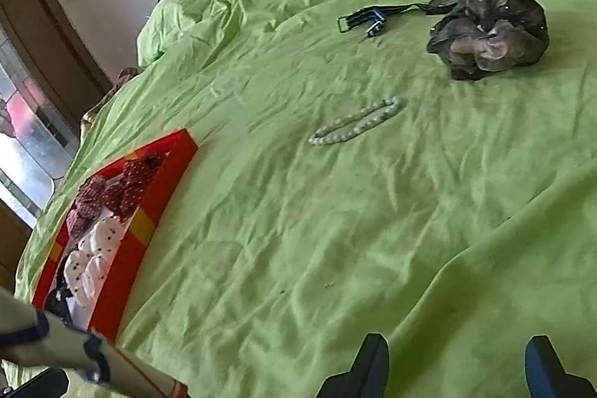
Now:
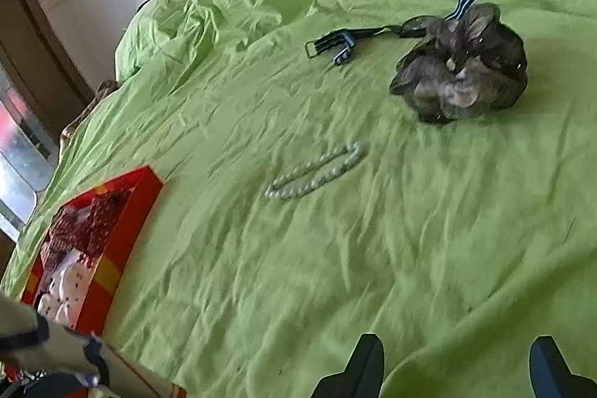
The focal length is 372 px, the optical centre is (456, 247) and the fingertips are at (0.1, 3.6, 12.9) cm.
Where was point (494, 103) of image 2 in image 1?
[521, 58]
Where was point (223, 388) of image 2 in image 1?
[266, 309]
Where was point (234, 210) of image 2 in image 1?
[277, 156]
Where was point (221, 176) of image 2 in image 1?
[262, 132]
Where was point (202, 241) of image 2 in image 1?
[245, 185]
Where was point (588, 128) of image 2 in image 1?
out of view
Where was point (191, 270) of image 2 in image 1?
[233, 212]
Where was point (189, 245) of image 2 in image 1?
[232, 189]
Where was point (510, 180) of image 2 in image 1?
[538, 119]
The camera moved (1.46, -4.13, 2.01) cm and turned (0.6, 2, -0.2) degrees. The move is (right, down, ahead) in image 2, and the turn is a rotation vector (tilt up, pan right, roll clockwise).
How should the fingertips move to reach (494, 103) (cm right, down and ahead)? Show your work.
In image 1: (521, 58)
Lens distortion: too large to triangulate
Estimated depth ≈ 21.7 cm
Right of the camera ≈ 2.4 cm
Down from the camera ≈ -8.9 cm
Offset = (right, down, depth) - fingertips = (2.4, -8.9, 21.7) - (0.1, 3.6, 12.9) = (2.3, -12.5, 8.8) cm
If I closed now, would that point be between the fingertips? no
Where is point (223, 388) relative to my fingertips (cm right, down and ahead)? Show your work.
In image 1: (266, 309)
Lens distortion: too large to triangulate
Estimated depth ≈ 16.6 cm
Right of the camera ≈ -12.9 cm
Down from the camera ≈ 7.8 cm
Offset = (right, down, depth) - fingertips = (-12.9, 7.8, 16.6) - (0.1, 3.6, 12.9) = (-13.0, 4.2, 3.7) cm
If I closed now, would that point be between the fingertips? no
